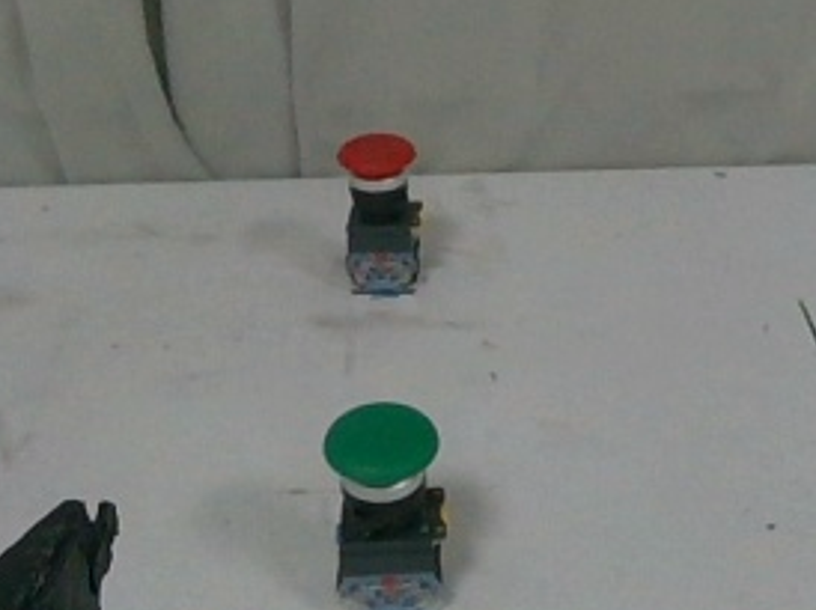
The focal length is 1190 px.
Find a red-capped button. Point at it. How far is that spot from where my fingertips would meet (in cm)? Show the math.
Where the fingertips would meet: pixel (537, 506), depth ≈ 10.0 cm
Red-capped button: pixel (376, 153), depth ≈ 57.4 cm
Ahead = object depth − fingertip depth = 57.4 − 10.0 = 47.4 cm
Right of the fingertips ≈ -4.1 cm
Down from the fingertips ≈ -6.5 cm
Distance = √(ahead² + right² + down²) = √(47.4² + (-4.1)² + (-6.5)²) = 48.0 cm
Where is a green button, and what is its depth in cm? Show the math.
Location: (376, 447)
Edge pixels: (326, 444), (436, 444)
Size in the image = 436 − 326 = 110 px
Real size ≈ 3.6 cm
Distance = focal length × real size / size in the image = 1190 × 3.6 / 110 = 38.9 cm
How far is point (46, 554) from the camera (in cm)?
8.8
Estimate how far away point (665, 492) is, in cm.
47.3
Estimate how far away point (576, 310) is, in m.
0.58
